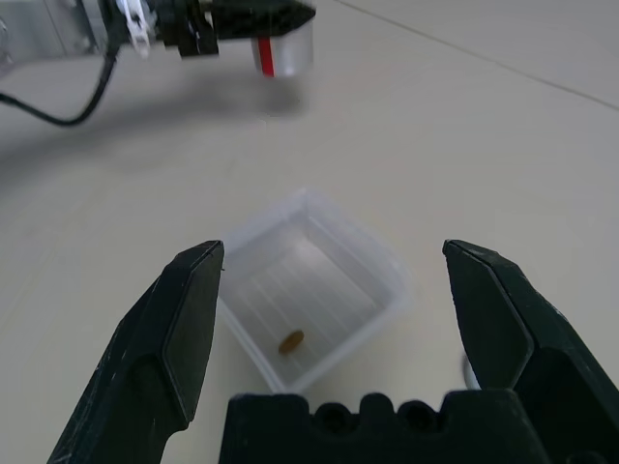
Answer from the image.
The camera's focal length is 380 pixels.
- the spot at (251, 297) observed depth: 10.8 inches.
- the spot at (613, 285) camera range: 10.1 inches.
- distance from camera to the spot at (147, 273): 11.7 inches.
